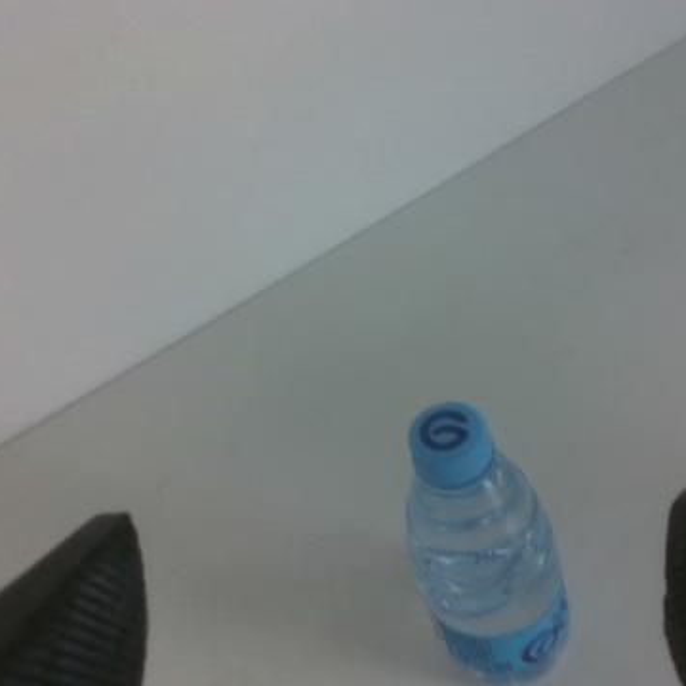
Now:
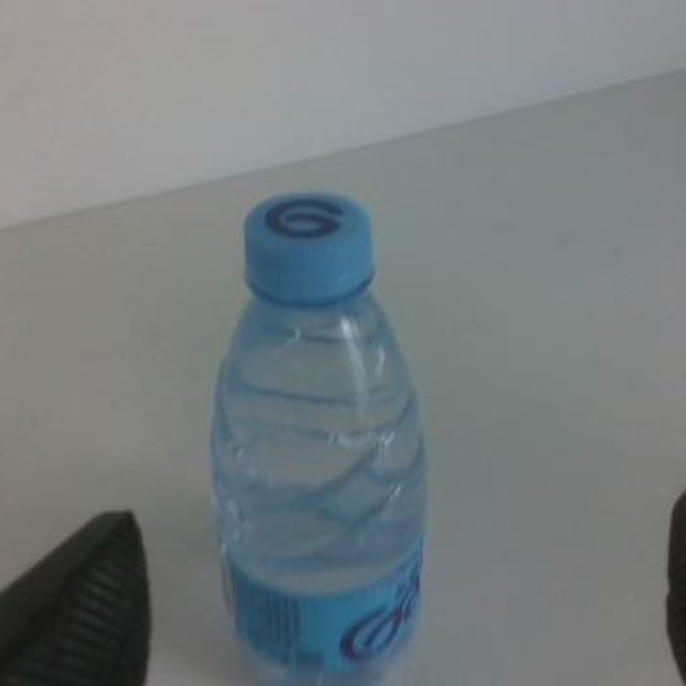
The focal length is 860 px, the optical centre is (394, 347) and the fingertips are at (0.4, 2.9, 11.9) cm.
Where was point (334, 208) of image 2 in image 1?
[461, 417]
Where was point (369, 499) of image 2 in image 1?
[524, 573]
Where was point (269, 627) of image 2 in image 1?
[472, 654]
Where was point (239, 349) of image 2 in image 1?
[420, 510]
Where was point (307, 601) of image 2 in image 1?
[495, 639]
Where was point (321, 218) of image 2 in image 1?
[455, 428]
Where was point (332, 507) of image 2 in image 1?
[500, 588]
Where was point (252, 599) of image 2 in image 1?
[458, 640]
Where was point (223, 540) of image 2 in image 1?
[432, 607]
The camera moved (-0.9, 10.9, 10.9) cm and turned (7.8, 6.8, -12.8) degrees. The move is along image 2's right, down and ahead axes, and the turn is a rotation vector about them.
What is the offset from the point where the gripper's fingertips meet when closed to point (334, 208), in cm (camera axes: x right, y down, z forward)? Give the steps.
Match in image 1: (461, 417)
Lens distortion: small
Corrected for the turn = (461, 417) rotated by (-7.8, -6.8, 12.8) degrees = (329, 538)
Disparity in y = 538 - 208 = 330 px
Pixels from centre = 538 - 347 = 191 px
Depth = (focal length · move down - pixels from centre · move ahead) / disparity = (860 · 10.9 - 191 · 10.9) / 330 = (9374 - 2081.9) / 330 = 7292.1 / 330 = 22.1 cm
Right of the camera = (x - centre x) · depth / focal length = (334 - 394) · 22.1 / 860 = -1.5 cm
Down from the camera = (y - centre y) · depth / focal length = (208 - 347) · 22.1 / 860 = -3.6 cm
Offset = (right, down, depth) - fingertips = (-1.5, -3.6, 22.1) - (0.4, 2.9, 11.9) = (-1.9, -6.5, 10.2) cm
Between the fingers? no
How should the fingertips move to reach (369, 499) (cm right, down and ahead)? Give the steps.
Match in image 1: (524, 573)
Lens distortion: small
Corrected for the turn = (524, 573) rotated by (-7.8, -6.8, 12.8) degrees = (357, 714)
Disparity in y = 714 - 499 = 215 px
Pixels from centre = 714 - 347 = 367 px
Depth = (focal length · move down - pixels from centre · move ahead) / disparity = (860 · 10.9 - 367 · 10.9) / 215 = (9374 - 4000.3) / 215 = 5373.7 / 215 = 25.0 cm
Right of the camera = (x - centre x) · depth / focal length = (369 - 394) · 25.0 / 860 = -0.7 cm
Down from the camera = (y - centre y) · depth / focal length = (499 - 347) · 25.0 / 860 = 4.4 cm
Offset = (right, down, depth) - fingertips = (-0.7, 4.4, 25.0) - (0.4, 2.9, 11.9) = (-1.1, 1.5, 13.1) cm
Between the fingers? no
